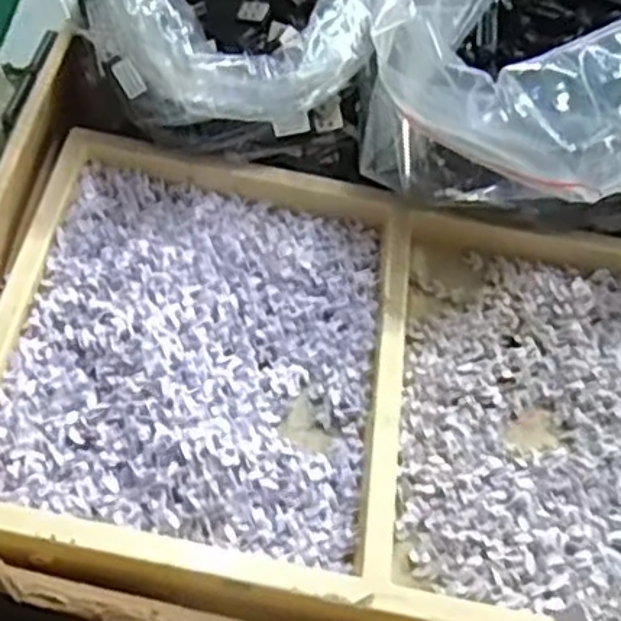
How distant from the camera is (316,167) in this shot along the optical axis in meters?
0.409

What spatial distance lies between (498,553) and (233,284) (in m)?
0.151

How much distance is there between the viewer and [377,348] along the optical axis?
1.210 ft

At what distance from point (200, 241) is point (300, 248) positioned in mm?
50

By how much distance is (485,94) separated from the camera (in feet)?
1.111

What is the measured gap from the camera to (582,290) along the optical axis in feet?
1.334

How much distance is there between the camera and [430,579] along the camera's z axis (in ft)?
1.077

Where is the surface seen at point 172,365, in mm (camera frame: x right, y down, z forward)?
(-54, 21, 333)

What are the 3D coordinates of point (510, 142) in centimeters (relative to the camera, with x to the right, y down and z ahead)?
(7.9, -6.7, 34.5)

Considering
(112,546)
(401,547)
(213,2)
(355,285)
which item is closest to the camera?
(112,546)

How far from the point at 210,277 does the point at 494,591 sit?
16.5cm

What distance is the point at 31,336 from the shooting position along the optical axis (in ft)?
1.115

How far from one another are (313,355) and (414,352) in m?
0.045

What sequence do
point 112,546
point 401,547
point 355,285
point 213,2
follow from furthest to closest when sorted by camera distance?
point 213,2, point 355,285, point 401,547, point 112,546

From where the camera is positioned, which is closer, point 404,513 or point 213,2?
point 404,513

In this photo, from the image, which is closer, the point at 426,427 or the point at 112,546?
the point at 112,546

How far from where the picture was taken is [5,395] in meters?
0.324

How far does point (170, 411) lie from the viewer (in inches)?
12.70

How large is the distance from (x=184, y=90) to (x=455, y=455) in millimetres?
185

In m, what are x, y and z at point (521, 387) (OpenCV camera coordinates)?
(0.091, 0.033, 0.382)

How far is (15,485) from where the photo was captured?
0.307 m

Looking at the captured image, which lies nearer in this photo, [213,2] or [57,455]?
[57,455]

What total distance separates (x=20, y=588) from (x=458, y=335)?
0.215 m
